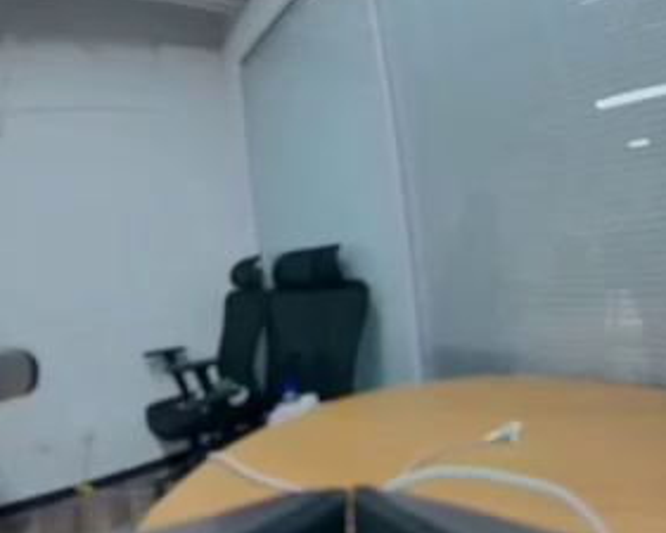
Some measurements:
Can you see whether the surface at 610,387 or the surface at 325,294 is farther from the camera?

surface at 325,294

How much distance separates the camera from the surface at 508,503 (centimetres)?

34.2

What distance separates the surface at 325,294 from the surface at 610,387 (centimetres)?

98.1

